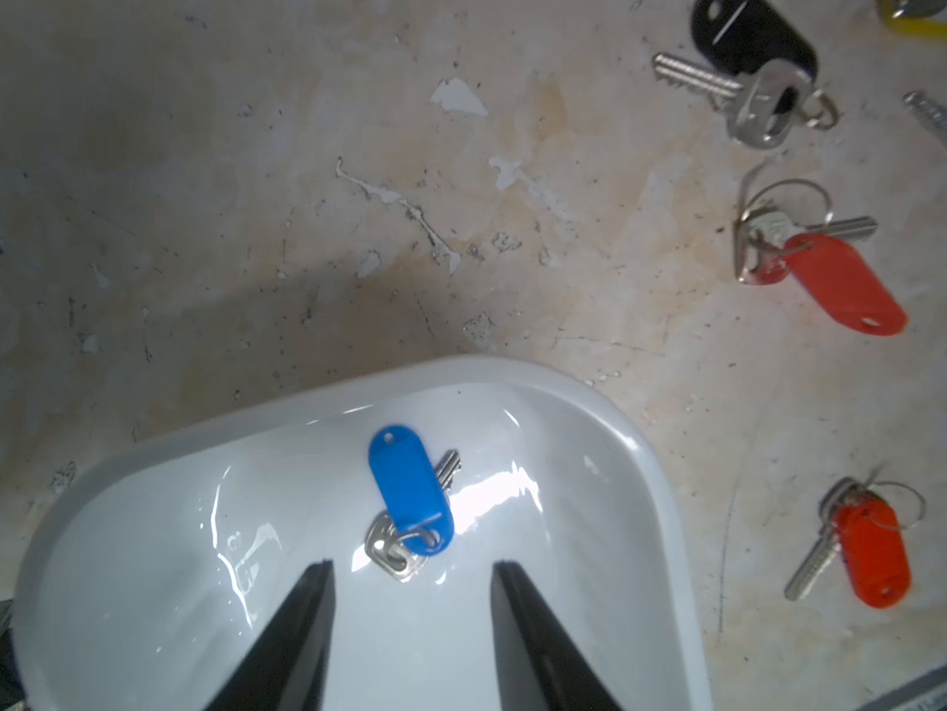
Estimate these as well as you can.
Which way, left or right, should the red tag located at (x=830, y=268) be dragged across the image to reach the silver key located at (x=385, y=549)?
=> Left.
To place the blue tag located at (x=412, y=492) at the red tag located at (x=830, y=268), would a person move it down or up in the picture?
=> Up.
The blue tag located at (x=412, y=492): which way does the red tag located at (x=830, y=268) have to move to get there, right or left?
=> Left.
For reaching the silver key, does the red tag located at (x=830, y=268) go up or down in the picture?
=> Down.
